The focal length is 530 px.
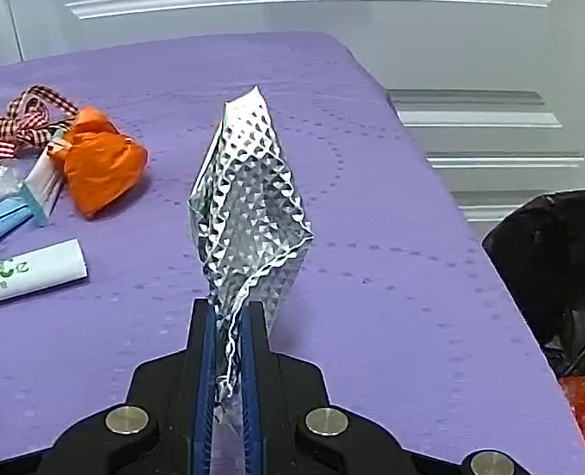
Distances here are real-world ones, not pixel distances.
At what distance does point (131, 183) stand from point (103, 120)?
38 mm

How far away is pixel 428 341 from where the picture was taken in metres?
0.179

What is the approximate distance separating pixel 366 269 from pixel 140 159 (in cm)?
11.8

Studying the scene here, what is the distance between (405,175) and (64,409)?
191 millimetres

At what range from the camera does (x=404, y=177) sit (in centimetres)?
26.2

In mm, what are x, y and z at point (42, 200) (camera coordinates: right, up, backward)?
(-124, 17, -244)

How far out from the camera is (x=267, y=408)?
86 millimetres

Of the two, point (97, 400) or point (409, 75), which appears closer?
point (97, 400)

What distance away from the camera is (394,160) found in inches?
10.90

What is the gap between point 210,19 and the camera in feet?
1.906

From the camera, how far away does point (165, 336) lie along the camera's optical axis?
18.3cm

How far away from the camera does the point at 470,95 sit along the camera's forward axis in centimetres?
63.6

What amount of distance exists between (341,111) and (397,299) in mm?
169

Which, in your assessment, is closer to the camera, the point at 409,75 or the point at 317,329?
the point at 317,329

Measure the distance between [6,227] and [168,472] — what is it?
0.675 ft

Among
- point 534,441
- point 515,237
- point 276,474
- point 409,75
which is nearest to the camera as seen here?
point 276,474

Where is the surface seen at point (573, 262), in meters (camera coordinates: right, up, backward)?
(0.233, -0.025, -0.396)

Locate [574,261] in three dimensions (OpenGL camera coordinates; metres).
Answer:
(0.234, -0.024, -0.395)

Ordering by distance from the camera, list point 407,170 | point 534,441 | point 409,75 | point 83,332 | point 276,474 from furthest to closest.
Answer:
point 409,75
point 407,170
point 83,332
point 534,441
point 276,474

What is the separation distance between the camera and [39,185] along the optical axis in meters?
0.244

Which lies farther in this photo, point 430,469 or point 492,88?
point 492,88

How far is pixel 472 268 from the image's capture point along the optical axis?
20.7 centimetres

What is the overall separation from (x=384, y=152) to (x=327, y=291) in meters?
0.112
